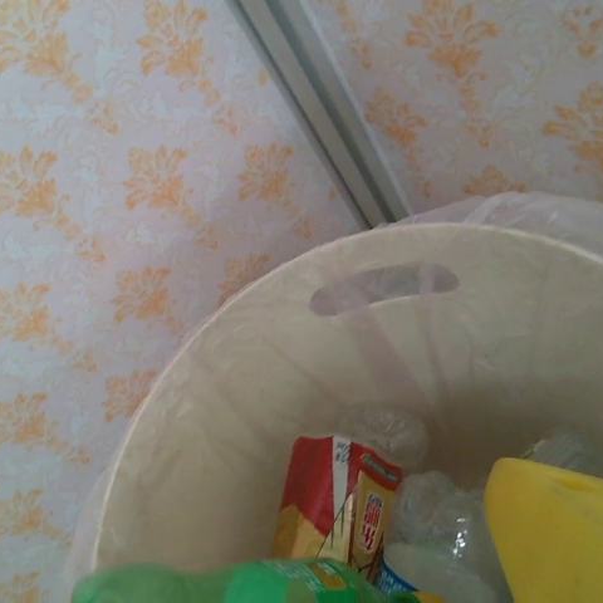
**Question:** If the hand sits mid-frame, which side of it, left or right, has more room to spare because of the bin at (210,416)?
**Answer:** right

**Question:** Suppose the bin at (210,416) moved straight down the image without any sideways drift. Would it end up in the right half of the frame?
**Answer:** no

